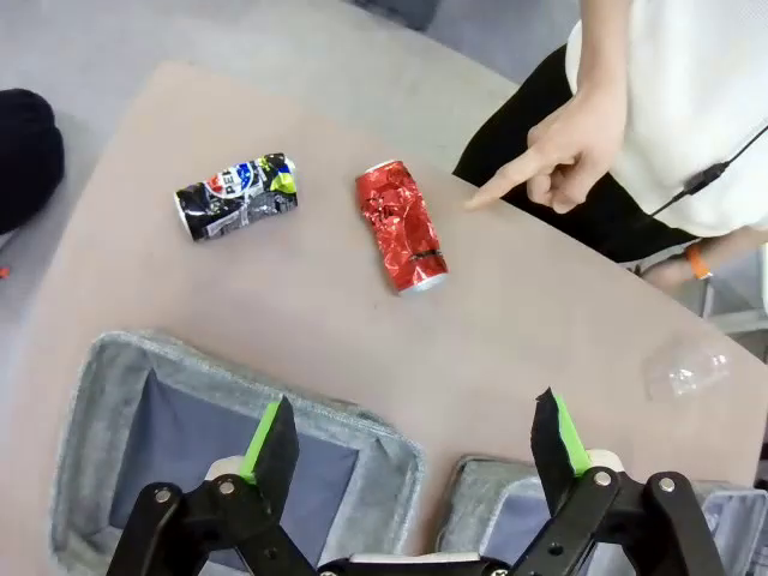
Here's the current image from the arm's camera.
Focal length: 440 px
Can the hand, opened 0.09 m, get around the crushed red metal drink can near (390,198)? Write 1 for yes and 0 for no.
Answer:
1
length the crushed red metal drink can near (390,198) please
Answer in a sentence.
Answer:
It's about 0.123 m long.
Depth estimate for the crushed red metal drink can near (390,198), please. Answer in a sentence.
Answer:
The camera is 0.401 m from the crushed red metal drink can near (390,198).
